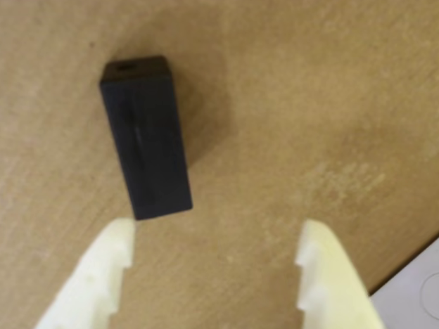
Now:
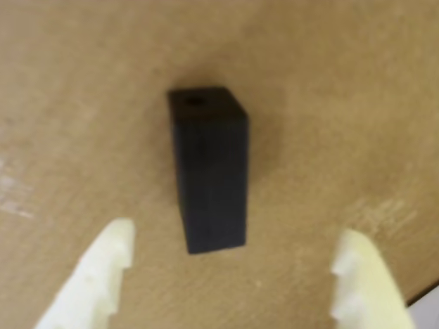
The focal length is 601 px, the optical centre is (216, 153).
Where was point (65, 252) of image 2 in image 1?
[29, 232]
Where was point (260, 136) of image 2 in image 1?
[207, 103]
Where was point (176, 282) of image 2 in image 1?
[146, 259]
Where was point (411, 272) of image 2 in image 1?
[390, 240]
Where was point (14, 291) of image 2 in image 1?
out of view
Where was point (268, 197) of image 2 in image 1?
[225, 166]
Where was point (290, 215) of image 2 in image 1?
[250, 184]
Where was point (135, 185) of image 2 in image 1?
[88, 161]
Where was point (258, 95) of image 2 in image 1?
[198, 62]
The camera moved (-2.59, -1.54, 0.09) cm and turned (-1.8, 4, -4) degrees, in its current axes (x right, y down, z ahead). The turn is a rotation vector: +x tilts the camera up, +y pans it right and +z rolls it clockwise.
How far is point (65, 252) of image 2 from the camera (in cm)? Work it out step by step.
In image 1: (29, 232)
Lens distortion: small
With the camera's turn undone = (29, 232) rotated by (1.8, -4, 4) degrees = (-22, 200)
Parallax in x = -22 − 65 = -87 px
Pixels from centre = -22 − 216 = -238 px
Depth = (focal length × move right − pixels from centre × move ahead) ÷ parallax = (601 × (-2.59) − (-238) × 0.09) ÷ (-87) = (-1556.59 − (-21.42)) ÷ (-87) = -1535.17 ÷ (-87) = 17.6 cm
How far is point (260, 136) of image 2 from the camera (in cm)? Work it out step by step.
In image 1: (207, 103)
Lens distortion: small
With the camera's turn undone = (207, 103) rotated by (1.8, -4, 4) degrees = (169, 82)
Parallax in x = 169 − 260 = -91 px
Pixels from centre = 169 − 216 = -47 px
Depth = (focal length × move right − pixels from centre × move ahead) ÷ parallax = (601 × (-2.59) − (-47) × 0.09) ÷ (-91) = (-1556.59 − (-4.23)) ÷ (-91) = -1552.36 ÷ (-91) = 17.1 cm
